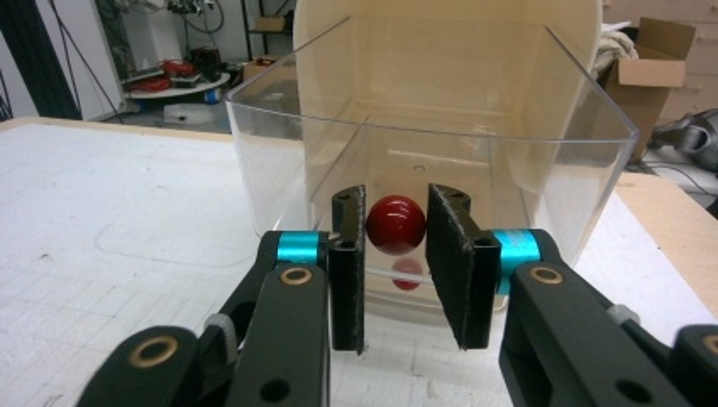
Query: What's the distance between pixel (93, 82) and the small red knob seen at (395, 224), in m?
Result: 2.413m
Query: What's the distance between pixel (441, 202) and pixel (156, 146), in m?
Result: 0.468m
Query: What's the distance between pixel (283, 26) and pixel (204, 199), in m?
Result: 2.635m
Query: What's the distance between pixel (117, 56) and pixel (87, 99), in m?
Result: 0.614m
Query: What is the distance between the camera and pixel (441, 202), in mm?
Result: 96mm
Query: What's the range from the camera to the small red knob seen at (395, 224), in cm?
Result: 10.9cm
